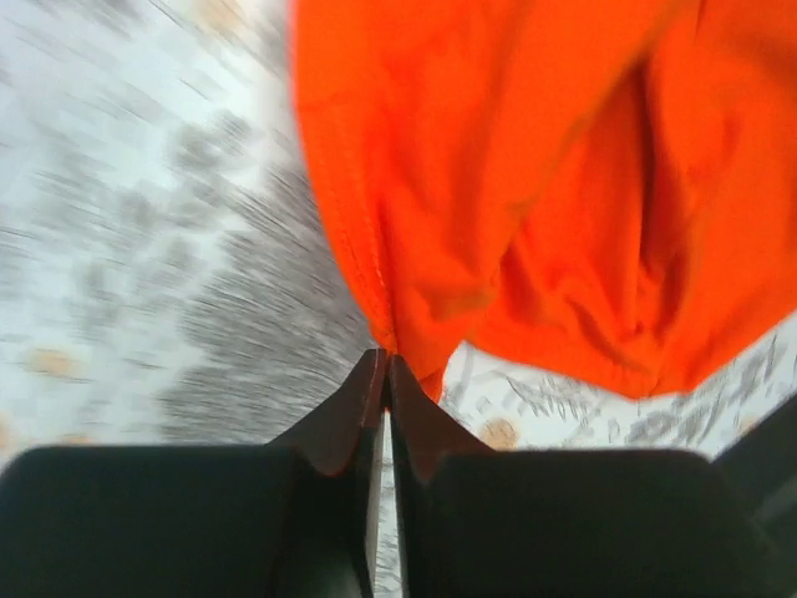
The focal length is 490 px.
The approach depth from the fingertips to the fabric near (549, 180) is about 7.4 cm.
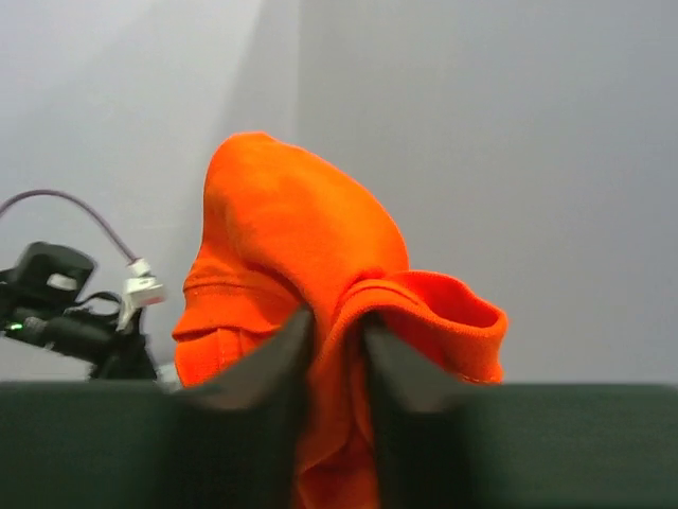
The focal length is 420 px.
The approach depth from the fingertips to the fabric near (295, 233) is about 1.6 cm.
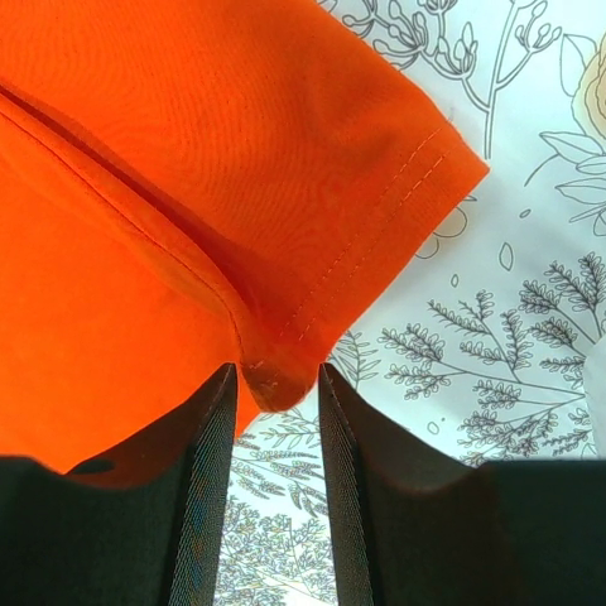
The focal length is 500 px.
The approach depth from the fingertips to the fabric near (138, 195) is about 4.5 cm.
